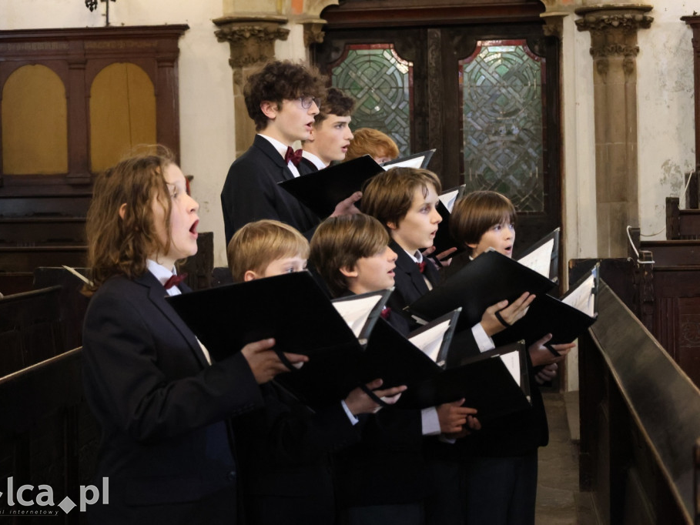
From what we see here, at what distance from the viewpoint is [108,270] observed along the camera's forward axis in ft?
6.07

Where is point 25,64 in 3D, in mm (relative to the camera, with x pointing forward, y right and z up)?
(8143, -2777, 1699)

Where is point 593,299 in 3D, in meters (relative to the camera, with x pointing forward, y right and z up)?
(2.62, 0.67, -0.10)

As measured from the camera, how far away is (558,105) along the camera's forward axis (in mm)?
7998

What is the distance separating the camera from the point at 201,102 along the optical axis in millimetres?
8053

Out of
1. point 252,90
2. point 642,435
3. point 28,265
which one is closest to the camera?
point 642,435

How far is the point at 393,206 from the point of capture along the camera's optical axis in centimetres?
275

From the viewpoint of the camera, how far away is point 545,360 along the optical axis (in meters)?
2.72

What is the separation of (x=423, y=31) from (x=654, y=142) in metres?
2.14

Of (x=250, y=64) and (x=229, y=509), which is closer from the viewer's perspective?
(x=229, y=509)

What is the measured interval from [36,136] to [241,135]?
1.83 metres

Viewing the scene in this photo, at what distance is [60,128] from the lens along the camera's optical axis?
8153 millimetres

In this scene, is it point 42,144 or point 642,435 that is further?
point 42,144

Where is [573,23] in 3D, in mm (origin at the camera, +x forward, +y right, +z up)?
(7745, 1811, 1939)

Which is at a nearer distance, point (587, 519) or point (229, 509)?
point (229, 509)

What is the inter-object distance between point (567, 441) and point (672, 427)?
4.12 metres

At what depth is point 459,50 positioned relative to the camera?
812 centimetres

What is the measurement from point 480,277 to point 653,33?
6.01 m

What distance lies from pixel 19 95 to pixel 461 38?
3822mm

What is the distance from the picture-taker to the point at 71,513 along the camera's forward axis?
8.84ft

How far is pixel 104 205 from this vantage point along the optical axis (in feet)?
6.16

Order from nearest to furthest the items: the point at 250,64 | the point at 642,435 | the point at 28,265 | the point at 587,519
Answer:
the point at 642,435 < the point at 587,519 < the point at 28,265 < the point at 250,64

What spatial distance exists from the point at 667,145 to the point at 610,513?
17.0 ft
